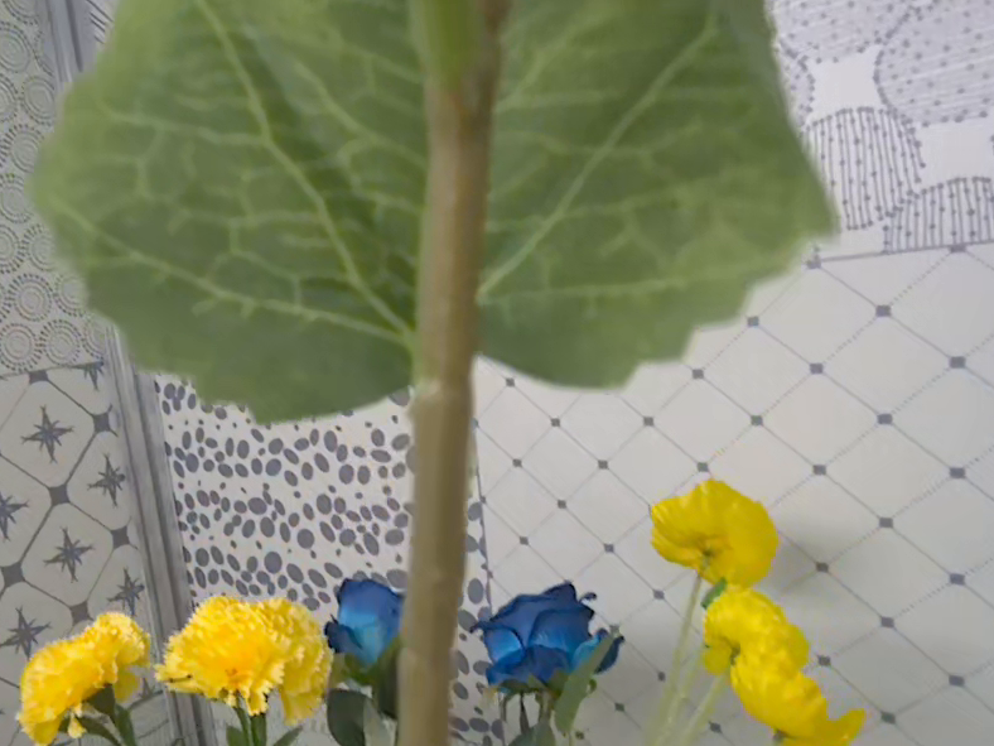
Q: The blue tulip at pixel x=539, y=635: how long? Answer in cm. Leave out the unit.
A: 6.1
